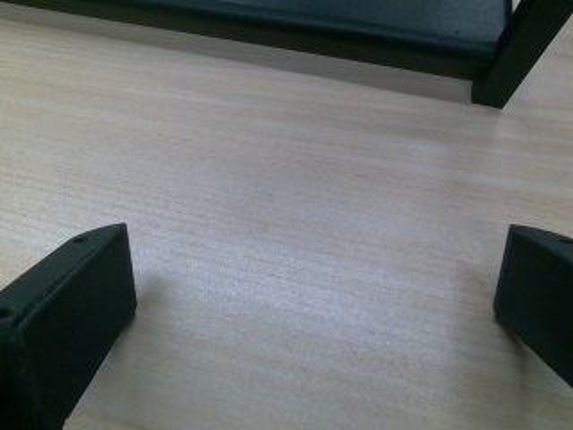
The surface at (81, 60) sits 14 centimetres from the camera.
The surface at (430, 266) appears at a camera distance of 10 centimetres.
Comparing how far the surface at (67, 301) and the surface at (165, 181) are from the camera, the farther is the surface at (165, 181).
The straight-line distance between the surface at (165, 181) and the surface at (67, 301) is 6 centimetres.
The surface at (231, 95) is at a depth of 13 centimetres.
